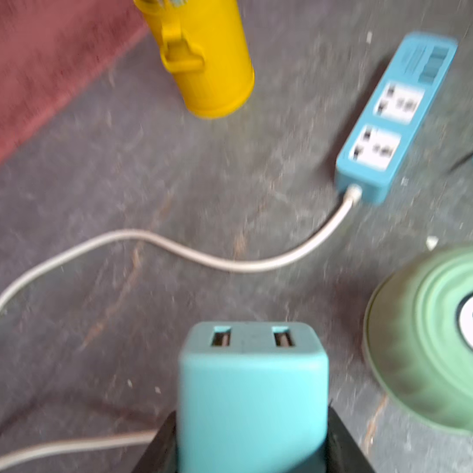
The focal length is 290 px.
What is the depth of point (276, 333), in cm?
8.7
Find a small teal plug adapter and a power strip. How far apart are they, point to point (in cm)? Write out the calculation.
Small teal plug adapter: at (252, 410), depth: about 7.2 cm
Power strip: at (379, 141), depth: about 25.5 cm
Difference in the image plane: about 17.1 cm
Depth difference = 25.5 - 7.2 = 18.3 cm
Distance = sqrt(difference in the image plane^2 + depth difference^2) = sqrt(17.1^2 + 18.3^2) = 25.0 cm
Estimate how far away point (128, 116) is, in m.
0.383
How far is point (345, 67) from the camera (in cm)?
32.9
